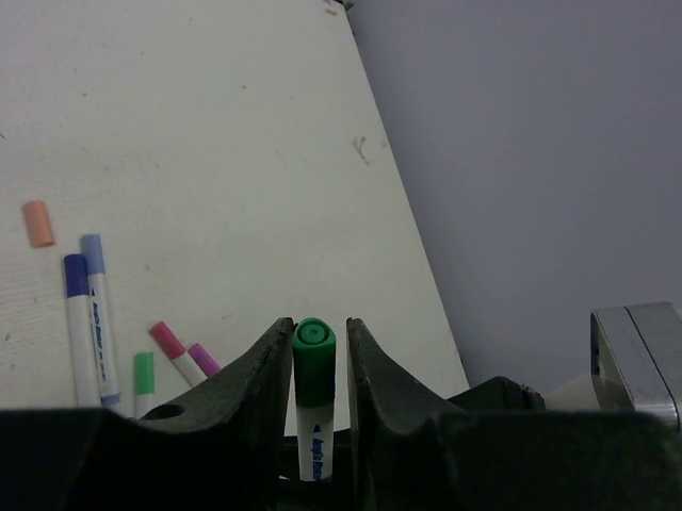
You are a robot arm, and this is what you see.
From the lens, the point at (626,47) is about 533mm away.
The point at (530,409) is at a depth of 159mm.
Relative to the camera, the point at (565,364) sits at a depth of 645mm.
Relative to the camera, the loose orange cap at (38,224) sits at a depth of 277mm.
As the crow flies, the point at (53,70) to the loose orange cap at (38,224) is 130mm.
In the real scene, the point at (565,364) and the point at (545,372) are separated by 34mm, point to point.
